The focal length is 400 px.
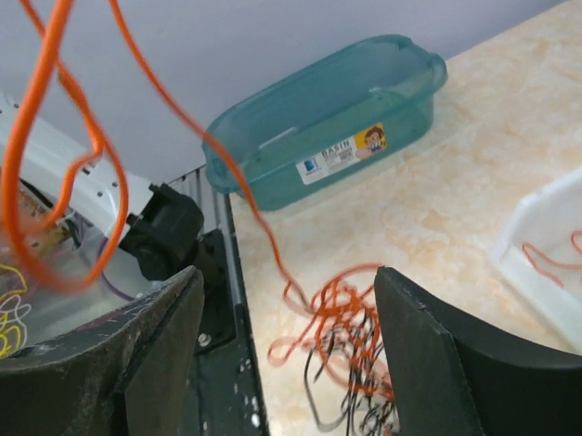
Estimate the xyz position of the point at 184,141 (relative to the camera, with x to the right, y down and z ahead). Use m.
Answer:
(-0.194, -0.140, 0.739)

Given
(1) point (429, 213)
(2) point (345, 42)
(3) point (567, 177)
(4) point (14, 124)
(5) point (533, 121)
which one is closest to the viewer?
(3) point (567, 177)

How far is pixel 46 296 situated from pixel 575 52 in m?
0.903

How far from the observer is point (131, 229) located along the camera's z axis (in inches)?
16.46

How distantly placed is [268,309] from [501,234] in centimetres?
26.3

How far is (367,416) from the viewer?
34.3 cm

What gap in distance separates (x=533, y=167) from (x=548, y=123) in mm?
82

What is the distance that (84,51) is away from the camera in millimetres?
618

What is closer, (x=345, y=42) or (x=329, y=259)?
(x=329, y=259)

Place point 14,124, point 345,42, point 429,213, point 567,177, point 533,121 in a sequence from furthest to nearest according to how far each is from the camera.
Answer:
point 345,42
point 533,121
point 429,213
point 14,124
point 567,177

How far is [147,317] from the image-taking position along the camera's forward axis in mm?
95

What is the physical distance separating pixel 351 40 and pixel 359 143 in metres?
0.261

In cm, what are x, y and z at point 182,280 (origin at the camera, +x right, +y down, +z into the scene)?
(-3.4, 2.0, 12.7)

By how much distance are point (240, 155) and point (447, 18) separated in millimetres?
439

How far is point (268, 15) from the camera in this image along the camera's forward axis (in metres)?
0.640

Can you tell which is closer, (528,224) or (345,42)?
(528,224)

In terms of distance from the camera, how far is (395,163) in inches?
21.98

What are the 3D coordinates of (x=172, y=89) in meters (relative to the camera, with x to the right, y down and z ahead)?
(-0.199, -0.216, 0.678)

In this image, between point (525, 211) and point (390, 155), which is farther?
point (390, 155)

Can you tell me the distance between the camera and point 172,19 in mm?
616

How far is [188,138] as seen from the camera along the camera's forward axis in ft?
2.418

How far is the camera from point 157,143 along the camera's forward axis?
731 millimetres

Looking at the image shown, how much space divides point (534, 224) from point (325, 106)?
448 millimetres
